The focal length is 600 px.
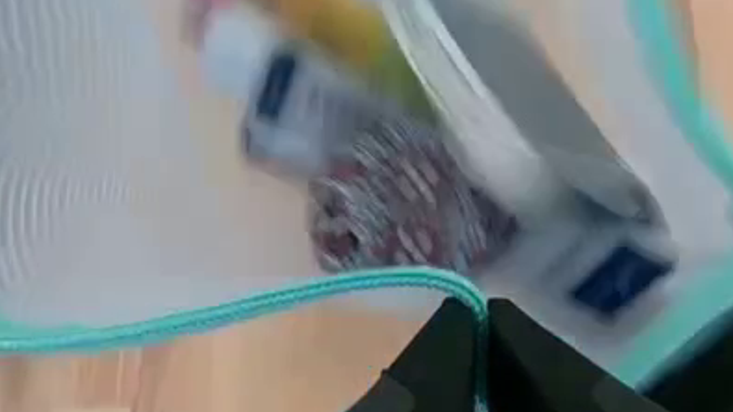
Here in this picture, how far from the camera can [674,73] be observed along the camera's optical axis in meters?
0.333

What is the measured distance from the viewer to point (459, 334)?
8.5 centimetres

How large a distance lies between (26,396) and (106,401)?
0.148ft

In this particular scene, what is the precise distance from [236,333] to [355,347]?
0.218 ft

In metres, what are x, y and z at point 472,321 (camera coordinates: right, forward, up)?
(0.016, 0.091, -0.018)

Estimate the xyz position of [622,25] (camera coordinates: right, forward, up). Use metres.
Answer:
(0.150, 0.342, 0.107)

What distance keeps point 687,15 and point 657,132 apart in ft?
0.251

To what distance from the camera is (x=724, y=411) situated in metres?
0.250

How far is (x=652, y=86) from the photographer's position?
1.089 ft

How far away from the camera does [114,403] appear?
339 millimetres

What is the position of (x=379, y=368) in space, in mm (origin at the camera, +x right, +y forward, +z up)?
(7, 324, -88)

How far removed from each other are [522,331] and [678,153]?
282 mm

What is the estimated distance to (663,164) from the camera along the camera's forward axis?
316 millimetres

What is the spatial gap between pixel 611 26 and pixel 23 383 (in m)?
0.390

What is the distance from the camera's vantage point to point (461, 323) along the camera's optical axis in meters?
0.089

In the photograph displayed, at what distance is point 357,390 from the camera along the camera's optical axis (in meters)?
0.323

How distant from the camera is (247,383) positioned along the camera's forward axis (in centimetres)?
33.2
